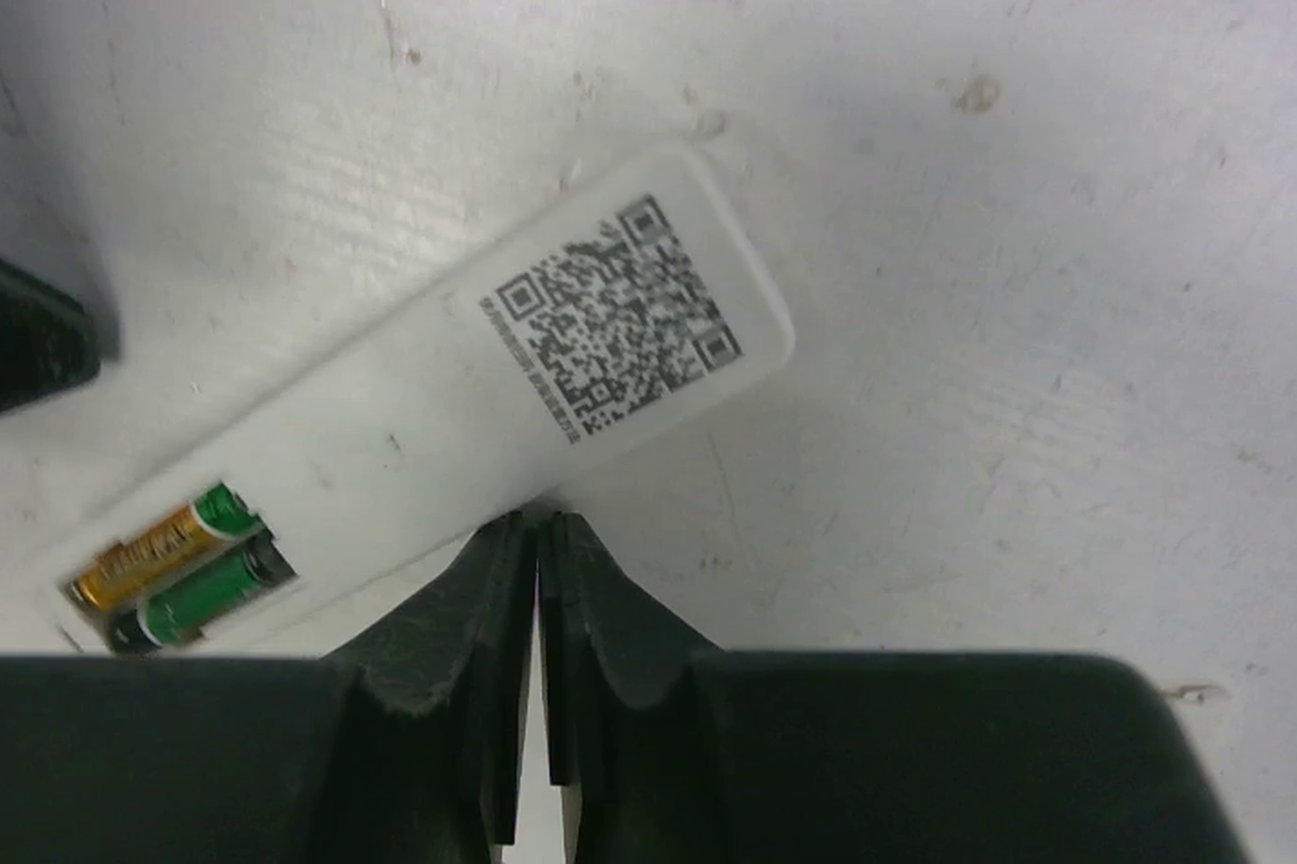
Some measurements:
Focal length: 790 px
1. Looking at the QR label, how wide is it (cm)? Digits only.
3.3
